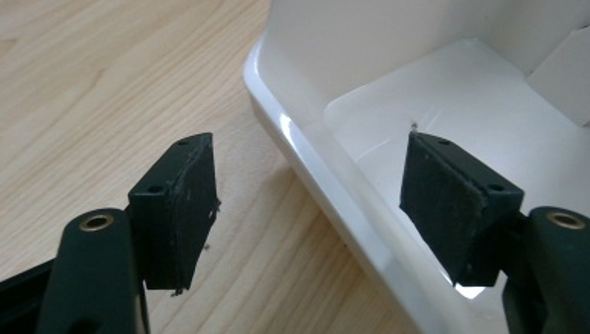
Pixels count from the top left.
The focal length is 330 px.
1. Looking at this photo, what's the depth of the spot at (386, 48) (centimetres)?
17.7 centimetres
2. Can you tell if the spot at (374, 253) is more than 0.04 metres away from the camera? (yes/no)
yes
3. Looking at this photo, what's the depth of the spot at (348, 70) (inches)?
6.8 inches
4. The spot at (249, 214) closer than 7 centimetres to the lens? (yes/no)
no
